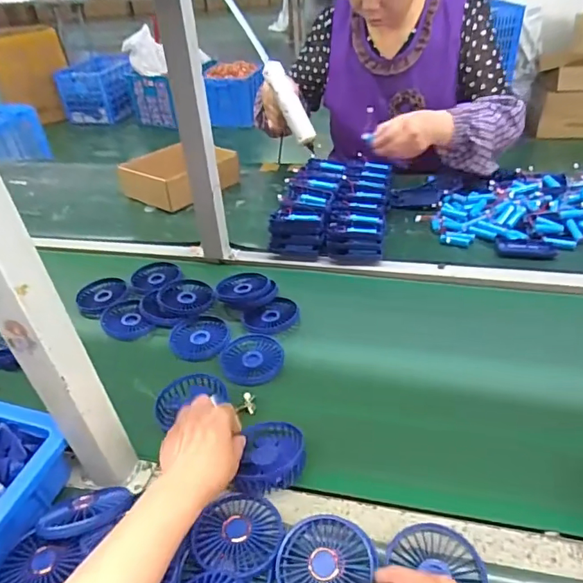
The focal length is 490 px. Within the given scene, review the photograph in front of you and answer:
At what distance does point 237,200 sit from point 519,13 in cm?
178.6

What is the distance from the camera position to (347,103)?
1.04 metres

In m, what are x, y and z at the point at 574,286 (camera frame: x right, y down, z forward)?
(0.455, -0.008, 0.776)

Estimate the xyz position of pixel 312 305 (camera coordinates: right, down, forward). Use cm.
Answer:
(3.3, 2.3, 76.2)

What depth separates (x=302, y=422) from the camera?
744 millimetres

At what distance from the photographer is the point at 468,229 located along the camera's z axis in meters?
0.85

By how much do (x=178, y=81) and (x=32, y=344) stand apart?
437 millimetres

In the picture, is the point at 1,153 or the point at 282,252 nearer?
the point at 282,252

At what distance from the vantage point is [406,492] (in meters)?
0.71

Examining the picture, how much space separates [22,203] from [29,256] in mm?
810

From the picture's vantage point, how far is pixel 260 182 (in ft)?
3.68

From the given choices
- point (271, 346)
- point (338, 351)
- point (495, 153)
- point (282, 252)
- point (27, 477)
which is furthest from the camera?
point (495, 153)

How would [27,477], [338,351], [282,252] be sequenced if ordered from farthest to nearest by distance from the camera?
[282,252], [338,351], [27,477]

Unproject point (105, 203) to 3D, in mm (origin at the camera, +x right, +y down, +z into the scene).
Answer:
(-417, -198, 1089)

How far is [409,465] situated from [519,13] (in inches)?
82.77

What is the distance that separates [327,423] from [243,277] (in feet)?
0.87

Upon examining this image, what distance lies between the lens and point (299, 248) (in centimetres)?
83.6

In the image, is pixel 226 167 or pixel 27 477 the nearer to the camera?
pixel 27 477

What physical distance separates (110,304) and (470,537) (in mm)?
599

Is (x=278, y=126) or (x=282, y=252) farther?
(x=278, y=126)

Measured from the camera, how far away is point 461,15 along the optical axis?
0.90 m

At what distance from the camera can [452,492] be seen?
0.72 m

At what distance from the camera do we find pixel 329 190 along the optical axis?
905 millimetres
